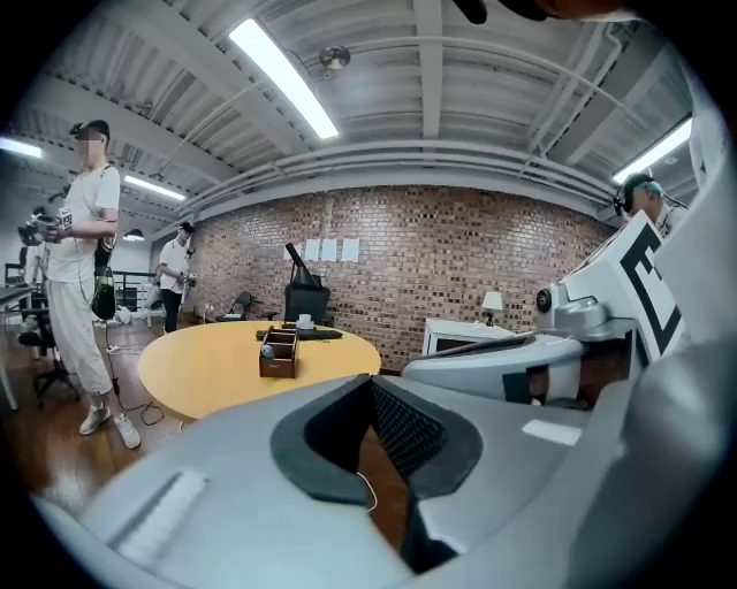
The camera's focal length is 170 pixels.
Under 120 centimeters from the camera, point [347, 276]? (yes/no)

no

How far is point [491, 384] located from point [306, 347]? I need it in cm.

about 76.8 centimeters

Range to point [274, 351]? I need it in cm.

about 49.3 centimeters

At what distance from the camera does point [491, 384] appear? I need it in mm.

about 71 millimeters

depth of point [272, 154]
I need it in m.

about 2.081 meters

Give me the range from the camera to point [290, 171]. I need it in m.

about 2.055 meters

